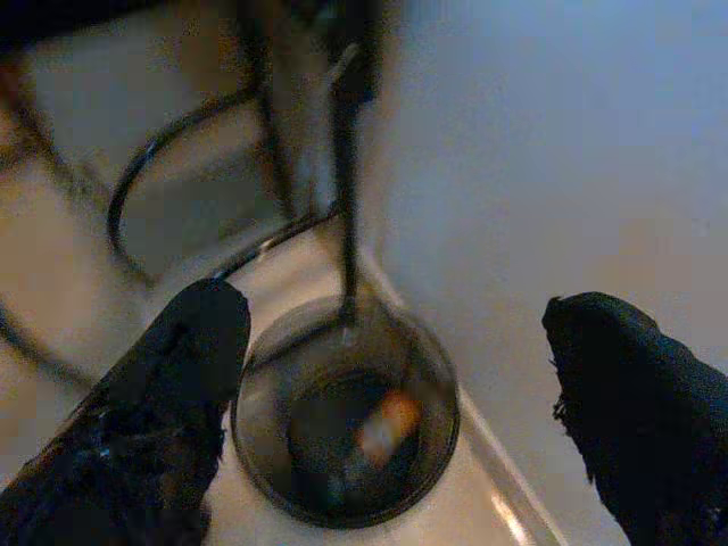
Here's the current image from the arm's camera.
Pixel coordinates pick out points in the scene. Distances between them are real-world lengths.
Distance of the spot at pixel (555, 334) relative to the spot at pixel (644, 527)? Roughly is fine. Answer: About 4 cm
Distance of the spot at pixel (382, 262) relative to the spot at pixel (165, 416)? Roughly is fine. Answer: About 62 cm
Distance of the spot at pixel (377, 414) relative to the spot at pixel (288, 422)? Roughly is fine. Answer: About 14 cm
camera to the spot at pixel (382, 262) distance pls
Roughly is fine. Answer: About 68 cm
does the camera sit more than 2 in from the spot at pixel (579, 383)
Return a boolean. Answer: True
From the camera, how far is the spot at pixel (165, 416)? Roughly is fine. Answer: About 7 cm
